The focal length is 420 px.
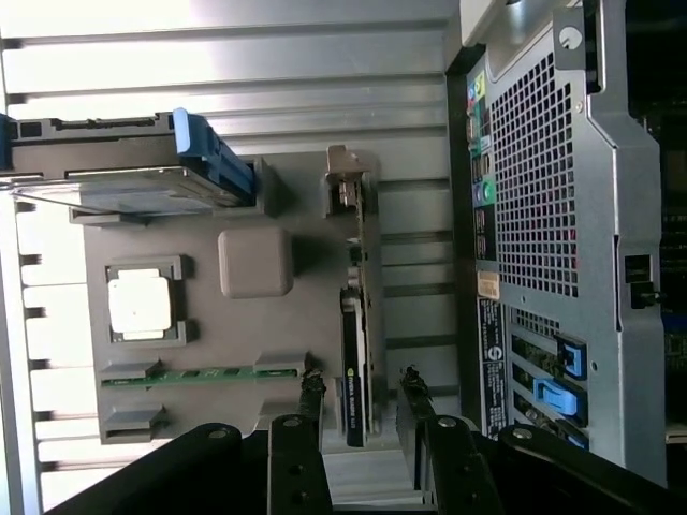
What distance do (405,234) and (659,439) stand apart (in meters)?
0.199

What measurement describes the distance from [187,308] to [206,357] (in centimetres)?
3.9

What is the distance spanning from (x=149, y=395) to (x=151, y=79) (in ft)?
0.773

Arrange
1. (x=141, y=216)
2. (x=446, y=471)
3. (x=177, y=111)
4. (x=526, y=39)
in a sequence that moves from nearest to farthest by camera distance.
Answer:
(x=446, y=471), (x=177, y=111), (x=526, y=39), (x=141, y=216)

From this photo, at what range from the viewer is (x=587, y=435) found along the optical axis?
0.177 metres

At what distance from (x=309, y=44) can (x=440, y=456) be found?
30.6cm

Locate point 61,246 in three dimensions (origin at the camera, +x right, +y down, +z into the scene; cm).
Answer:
(-21.2, -1.2, 31.7)

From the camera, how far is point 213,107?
31.5 cm

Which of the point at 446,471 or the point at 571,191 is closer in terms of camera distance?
the point at 446,471

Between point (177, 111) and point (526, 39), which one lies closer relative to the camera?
point (177, 111)

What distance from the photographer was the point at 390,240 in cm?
32.1

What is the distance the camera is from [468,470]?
83mm

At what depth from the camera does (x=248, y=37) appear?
0.312 metres

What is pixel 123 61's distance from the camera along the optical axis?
0.312 meters

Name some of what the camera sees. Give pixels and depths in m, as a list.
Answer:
- gpu (360, 291): 0.241 m

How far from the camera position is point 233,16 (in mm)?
311

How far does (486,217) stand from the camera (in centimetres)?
27.9

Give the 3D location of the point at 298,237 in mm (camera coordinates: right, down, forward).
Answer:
(-32, -18, 314)
